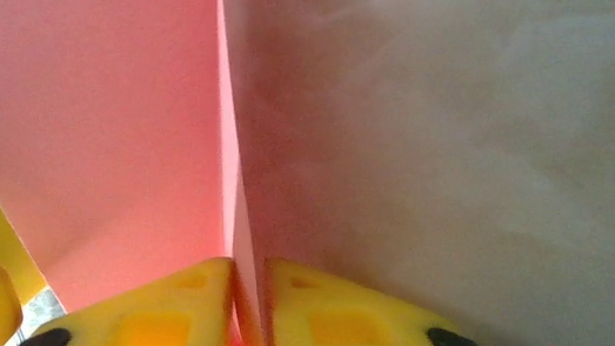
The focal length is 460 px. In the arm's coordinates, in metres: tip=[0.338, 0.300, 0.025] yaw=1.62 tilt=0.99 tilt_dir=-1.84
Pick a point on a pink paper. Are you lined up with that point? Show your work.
Pink paper: pixel (57, 25)
Spot straight below the gripper: (250, 281)
Error right in the picture ≈ -0.060 m
Error up in the picture ≈ 0.050 m
Picture right, in the arm's axes = (cos(yaw), sin(yaw)) = (cos(1.62), sin(1.62)) = (-0.049, 0.999)
Picture up, in the arm's axes = (-sin(yaw), cos(yaw)) = (-0.999, -0.049)
Move = error right * picture right + error up * picture up = -0.060 * (-0.049, 0.999) + 0.050 * (-0.999, -0.049) = (-0.047, -0.062) m
Goal = tip + move = (0.338, 0.300) + (-0.047, -0.062) = (0.291, 0.238) m
Length of the move = sqrt((-0.047)^2 + (-0.062)^2) = 0.078 m
Lined up (within 0.02 m)? 0.078 >= 0.02, so no
